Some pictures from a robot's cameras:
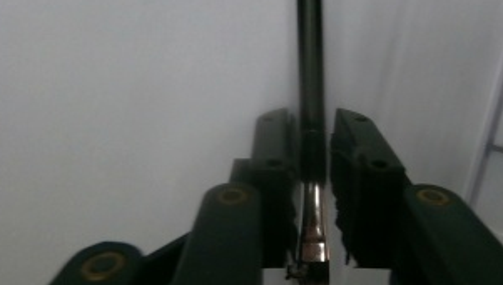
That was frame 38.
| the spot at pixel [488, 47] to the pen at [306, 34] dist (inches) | 2.3 |
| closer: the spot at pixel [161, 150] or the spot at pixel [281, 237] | spot at pixel [281, 237] |
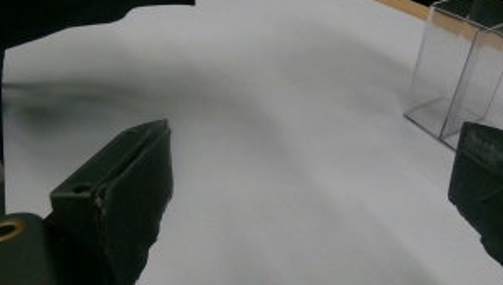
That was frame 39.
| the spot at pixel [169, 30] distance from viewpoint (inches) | 18.9 |
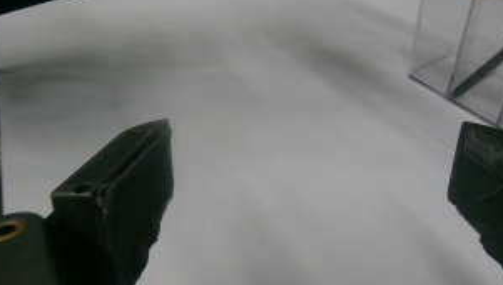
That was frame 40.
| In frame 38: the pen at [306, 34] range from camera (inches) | 4.1 |
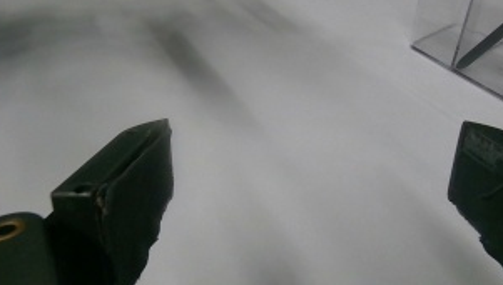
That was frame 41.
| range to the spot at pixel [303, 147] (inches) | 8.6 |
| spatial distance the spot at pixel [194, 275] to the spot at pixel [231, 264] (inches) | 0.7 |
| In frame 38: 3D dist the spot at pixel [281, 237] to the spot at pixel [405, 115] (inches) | 2.4 |
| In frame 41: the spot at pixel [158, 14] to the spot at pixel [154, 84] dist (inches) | 4.9 |
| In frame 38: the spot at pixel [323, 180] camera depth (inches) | 3.7 |
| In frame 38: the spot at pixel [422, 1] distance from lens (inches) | 4.1 |
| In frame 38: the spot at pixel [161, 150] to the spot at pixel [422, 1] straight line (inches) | 3.5 |
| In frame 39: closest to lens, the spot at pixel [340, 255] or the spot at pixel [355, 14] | spot at pixel [340, 255] |
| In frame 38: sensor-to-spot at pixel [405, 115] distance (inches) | 4.3 |
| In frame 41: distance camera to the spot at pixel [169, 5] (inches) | 15.0 |
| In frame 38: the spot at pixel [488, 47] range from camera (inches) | 4.2 |
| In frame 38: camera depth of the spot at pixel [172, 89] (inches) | 4.1 |
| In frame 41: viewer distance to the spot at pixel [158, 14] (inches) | 14.6 |
